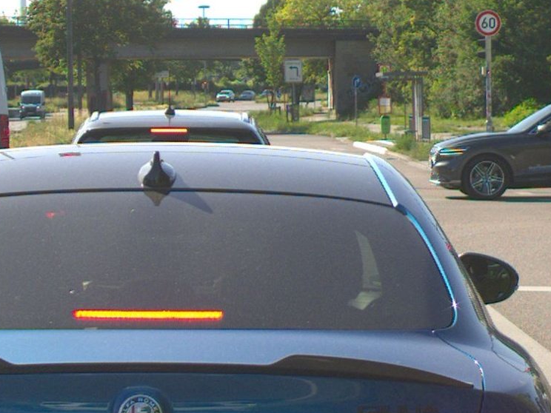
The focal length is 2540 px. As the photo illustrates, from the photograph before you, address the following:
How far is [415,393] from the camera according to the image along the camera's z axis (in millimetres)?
4777

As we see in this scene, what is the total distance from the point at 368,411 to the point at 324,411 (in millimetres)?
79

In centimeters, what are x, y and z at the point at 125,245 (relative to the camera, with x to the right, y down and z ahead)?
(-30, 8, 502)

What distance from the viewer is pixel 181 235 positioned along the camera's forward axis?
506 cm

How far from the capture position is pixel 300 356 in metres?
4.85

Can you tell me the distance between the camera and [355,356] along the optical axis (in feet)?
16.1

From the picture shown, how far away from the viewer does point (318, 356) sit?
489 centimetres

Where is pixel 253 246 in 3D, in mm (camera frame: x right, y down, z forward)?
(-46, 83, 5258)

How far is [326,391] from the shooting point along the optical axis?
4.56 metres

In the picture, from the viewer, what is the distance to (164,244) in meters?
4.98

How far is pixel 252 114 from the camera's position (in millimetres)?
16474

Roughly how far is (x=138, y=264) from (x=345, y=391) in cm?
46

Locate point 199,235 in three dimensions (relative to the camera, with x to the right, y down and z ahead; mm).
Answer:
(-151, 58, 5068)

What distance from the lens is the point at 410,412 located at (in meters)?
4.67
